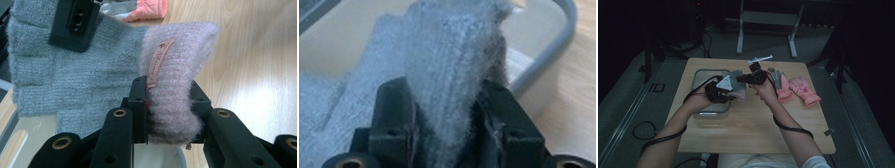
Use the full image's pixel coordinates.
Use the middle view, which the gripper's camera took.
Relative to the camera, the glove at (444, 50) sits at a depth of 9.5 cm.
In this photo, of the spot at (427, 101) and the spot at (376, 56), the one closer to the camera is the spot at (427, 101).
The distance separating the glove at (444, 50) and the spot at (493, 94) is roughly 1.7 cm.
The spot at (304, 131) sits 13.4 cm from the camera.
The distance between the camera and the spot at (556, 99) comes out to 32.1 cm.
